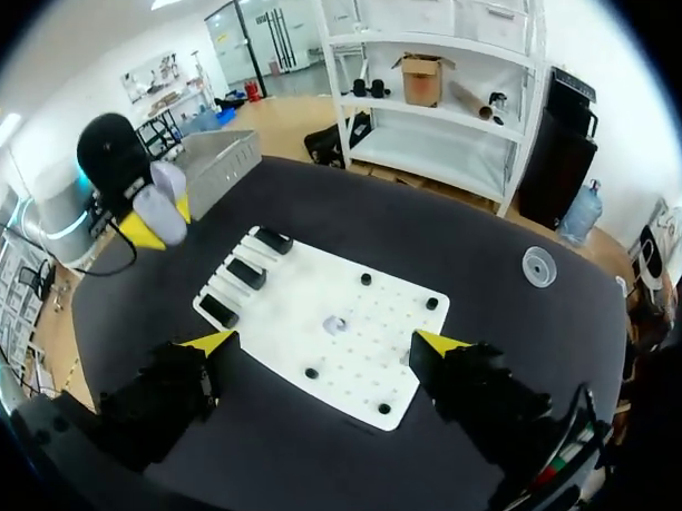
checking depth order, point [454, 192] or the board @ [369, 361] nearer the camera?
the board @ [369, 361]
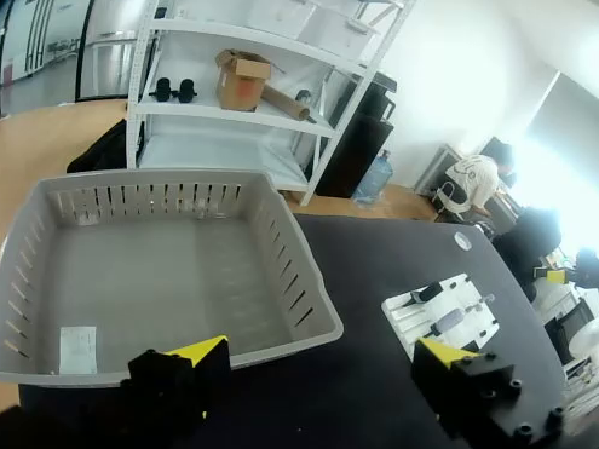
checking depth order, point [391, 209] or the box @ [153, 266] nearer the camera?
the box @ [153, 266]
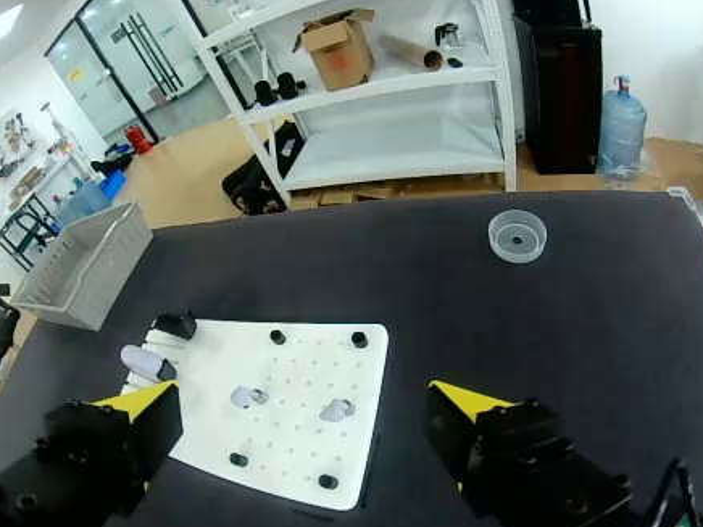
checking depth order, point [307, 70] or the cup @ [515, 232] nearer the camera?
the cup @ [515, 232]
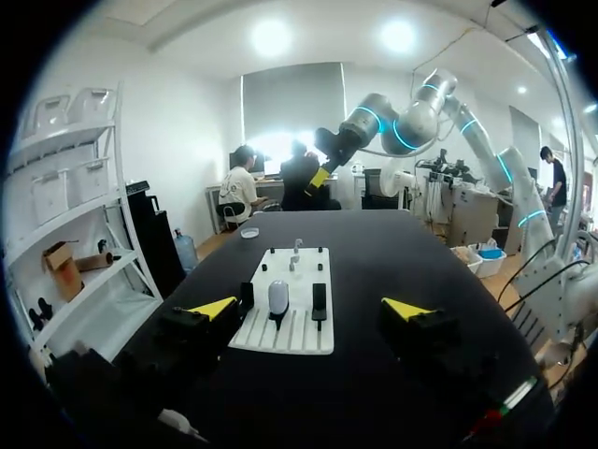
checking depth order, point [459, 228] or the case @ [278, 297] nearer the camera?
the case @ [278, 297]
